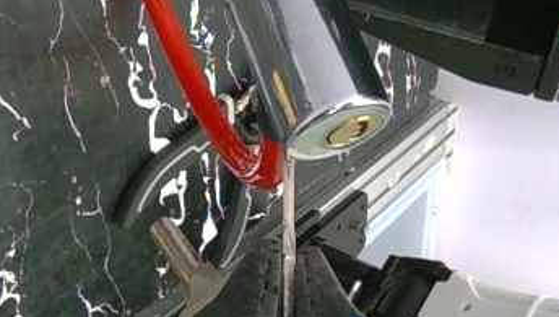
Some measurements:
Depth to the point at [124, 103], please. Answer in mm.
386 mm
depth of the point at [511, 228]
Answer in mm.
801 mm
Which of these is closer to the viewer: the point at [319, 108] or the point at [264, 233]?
The point at [319, 108]
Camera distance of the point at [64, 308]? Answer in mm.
395 mm
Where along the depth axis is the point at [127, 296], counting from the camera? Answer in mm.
437 mm
